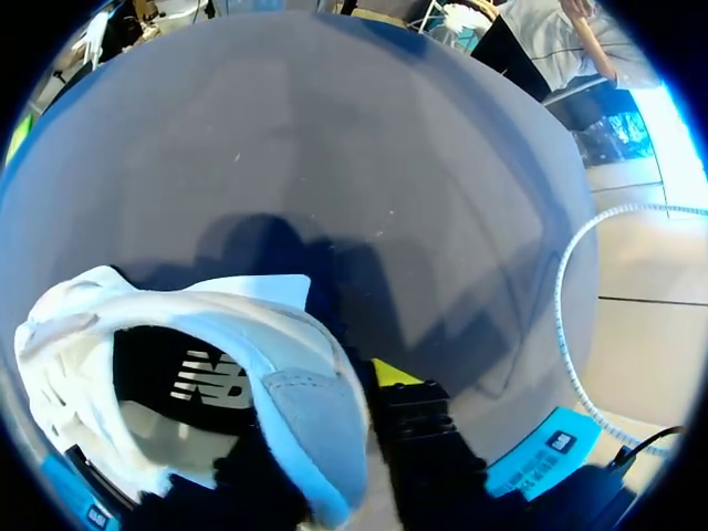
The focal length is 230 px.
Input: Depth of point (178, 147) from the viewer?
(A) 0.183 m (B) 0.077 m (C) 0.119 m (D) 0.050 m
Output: C
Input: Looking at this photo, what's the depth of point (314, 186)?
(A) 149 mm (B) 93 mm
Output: A
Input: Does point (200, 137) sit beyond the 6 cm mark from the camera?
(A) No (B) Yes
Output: B
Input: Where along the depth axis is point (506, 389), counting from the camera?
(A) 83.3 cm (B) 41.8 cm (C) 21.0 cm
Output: C
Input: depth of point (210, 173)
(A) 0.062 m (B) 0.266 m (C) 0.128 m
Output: C
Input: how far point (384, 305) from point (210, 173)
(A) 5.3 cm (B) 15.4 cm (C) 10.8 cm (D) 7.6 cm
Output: B
